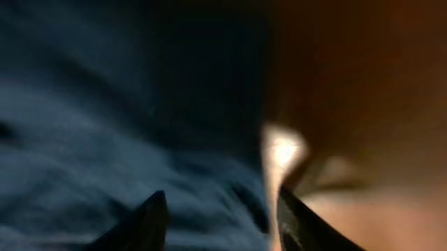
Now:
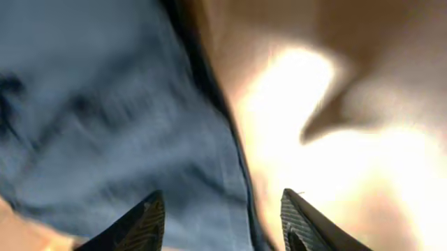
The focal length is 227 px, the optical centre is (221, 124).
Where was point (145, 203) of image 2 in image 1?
on the gripper
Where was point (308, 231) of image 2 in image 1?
on the gripper
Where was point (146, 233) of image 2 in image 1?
on the gripper
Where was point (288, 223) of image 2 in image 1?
on the gripper
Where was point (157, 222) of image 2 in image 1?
on the gripper
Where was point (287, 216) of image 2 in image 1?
on the gripper
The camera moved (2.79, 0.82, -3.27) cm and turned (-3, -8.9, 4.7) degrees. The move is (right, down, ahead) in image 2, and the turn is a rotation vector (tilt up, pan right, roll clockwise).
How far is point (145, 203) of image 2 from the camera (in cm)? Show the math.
Match in image 1: it moves with the camera, so can't triangulate
Depth ≈ 7.8 cm
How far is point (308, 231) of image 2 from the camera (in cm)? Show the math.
Match in image 1: it moves with the camera, so can't triangulate
Depth ≈ 6.8 cm
